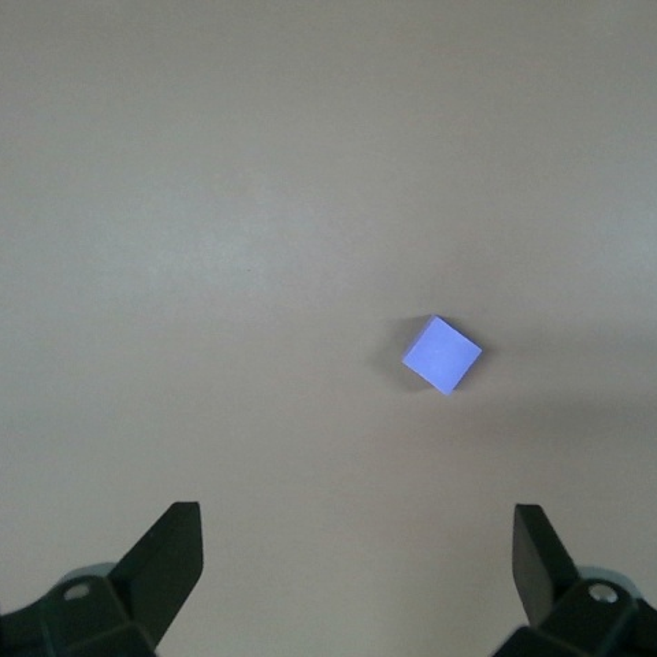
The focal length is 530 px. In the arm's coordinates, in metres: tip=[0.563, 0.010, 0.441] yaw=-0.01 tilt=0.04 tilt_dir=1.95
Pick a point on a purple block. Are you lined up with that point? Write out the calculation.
Purple block: pixel (442, 355)
Where the gripper would land: (388, 369)
Error right in the image: about 0.058 m
Error up in the image: about 0.022 m
Image right, in the arm's axes = (cos(yaw), sin(yaw)) = (cos(-0.01), sin(-0.01)) = (1.000, -0.010)
Image up, in the arm's axes = (-sin(yaw), cos(yaw)) = (0.010, 1.000)
Move = error right * image right + error up * image up = 0.058 * (1.000, -0.010) + 0.022 * (0.010, 1.000) = (0.058, 0.021) m
New position = tip + move = (0.563, 0.010) + (0.058, 0.021) = (0.621, 0.031) m
Distance to move = sqrt(0.058^2 + 0.021^2) = 0.062 m
Lined up (within 0.02 m)? 0.062 >= 0.02, so no
